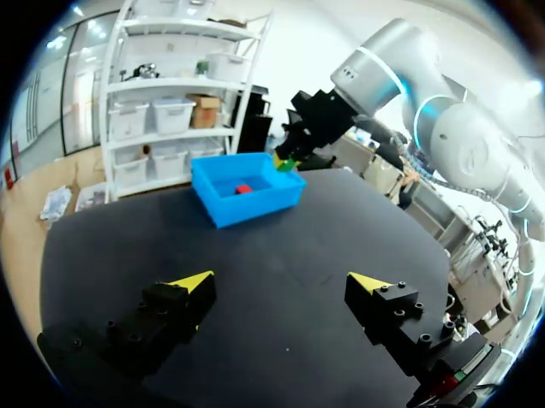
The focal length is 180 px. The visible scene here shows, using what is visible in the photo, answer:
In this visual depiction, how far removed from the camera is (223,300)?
22.5 cm

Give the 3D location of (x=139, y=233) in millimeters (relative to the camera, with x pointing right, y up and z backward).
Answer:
(-244, -53, -262)

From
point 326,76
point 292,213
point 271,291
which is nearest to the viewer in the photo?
point 271,291

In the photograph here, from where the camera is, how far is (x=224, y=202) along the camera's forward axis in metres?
0.301

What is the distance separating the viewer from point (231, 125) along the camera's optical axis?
5.625 feet

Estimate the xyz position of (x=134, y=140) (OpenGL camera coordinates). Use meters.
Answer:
(-0.949, 0.439, -0.921)

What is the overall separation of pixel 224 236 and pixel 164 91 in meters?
1.616

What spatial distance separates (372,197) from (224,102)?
163.7cm

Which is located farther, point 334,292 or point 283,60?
point 283,60

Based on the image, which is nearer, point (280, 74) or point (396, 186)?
point (396, 186)

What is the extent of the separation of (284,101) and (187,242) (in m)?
2.316

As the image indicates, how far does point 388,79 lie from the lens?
158 mm

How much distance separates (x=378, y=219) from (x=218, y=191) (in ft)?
1.686

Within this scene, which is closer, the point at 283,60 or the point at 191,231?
the point at 191,231

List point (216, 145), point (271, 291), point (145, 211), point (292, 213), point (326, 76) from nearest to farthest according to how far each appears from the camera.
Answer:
1. point (271, 291)
2. point (145, 211)
3. point (292, 213)
4. point (216, 145)
5. point (326, 76)

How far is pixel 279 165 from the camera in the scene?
1.103ft

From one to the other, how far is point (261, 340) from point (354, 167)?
2796 millimetres

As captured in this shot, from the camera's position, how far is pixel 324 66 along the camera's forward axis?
6.613 feet

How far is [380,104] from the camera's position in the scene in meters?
0.196

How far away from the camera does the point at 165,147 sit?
4.196ft

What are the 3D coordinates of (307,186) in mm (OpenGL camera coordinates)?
(113, 59, -584)

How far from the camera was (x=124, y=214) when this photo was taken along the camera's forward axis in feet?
0.921

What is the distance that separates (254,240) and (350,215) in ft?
1.069
